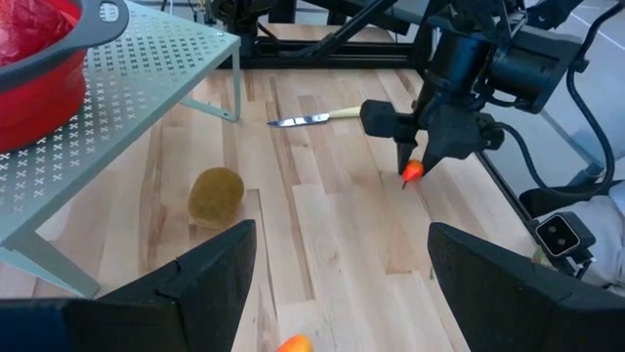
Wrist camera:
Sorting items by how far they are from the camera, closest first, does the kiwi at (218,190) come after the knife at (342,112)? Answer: no
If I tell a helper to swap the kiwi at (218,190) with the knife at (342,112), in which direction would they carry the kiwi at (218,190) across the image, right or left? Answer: right
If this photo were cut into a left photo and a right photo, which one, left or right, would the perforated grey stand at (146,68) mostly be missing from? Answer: right
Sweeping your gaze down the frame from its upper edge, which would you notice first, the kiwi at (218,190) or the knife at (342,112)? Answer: the knife
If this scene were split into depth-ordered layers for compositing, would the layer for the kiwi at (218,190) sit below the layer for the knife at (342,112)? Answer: no
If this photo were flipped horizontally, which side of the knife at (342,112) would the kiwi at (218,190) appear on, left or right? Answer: right
